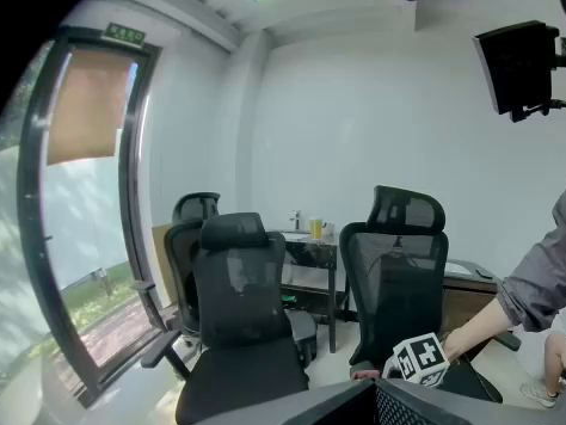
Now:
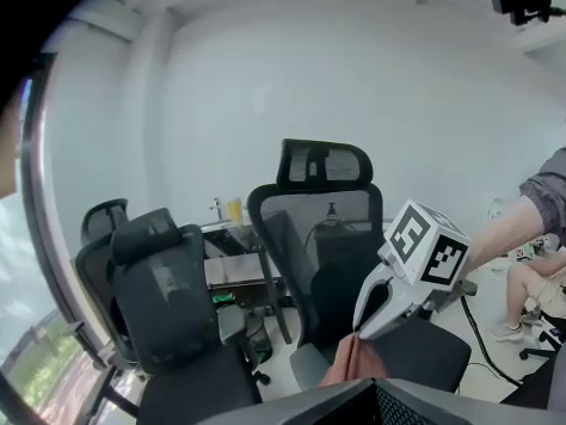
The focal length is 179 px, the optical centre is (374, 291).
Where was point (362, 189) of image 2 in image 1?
[433, 235]
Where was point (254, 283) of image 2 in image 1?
[315, 291]
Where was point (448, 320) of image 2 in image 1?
[488, 368]
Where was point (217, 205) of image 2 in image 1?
[297, 217]
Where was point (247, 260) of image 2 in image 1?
[313, 271]
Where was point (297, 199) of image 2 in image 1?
[378, 237]
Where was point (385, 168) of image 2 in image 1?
[455, 214]
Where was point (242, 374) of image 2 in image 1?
[297, 370]
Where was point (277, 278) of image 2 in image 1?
[339, 293]
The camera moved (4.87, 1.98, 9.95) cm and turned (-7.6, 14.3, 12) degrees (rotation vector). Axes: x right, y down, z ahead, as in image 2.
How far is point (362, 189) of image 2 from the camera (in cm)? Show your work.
Match in image 1: (433, 235)
Lens distortion: too large to triangulate
Estimated depth ≈ 65.4 cm
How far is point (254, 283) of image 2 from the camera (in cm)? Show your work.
Match in image 1: (315, 291)
Lens distortion: too large to triangulate
Estimated depth ≈ 130.9 cm
